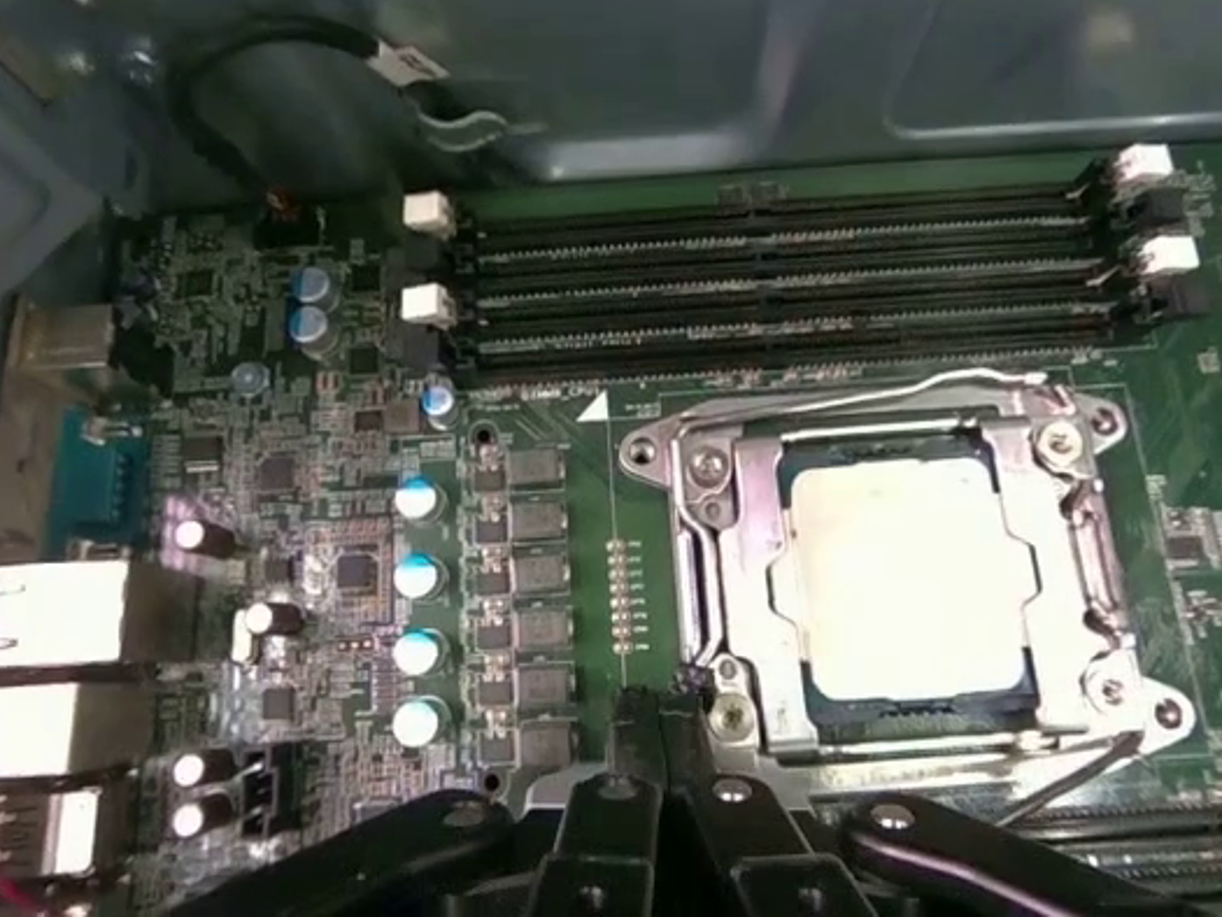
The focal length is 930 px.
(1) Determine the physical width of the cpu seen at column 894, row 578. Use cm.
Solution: Approximately 5 centimetres.
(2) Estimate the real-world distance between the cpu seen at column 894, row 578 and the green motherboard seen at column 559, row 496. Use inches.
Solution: ~3 inches
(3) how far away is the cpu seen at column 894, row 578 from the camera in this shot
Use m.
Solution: 0.17 metres or so.
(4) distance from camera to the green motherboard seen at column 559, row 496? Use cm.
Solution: Looks like 19 centimetres.
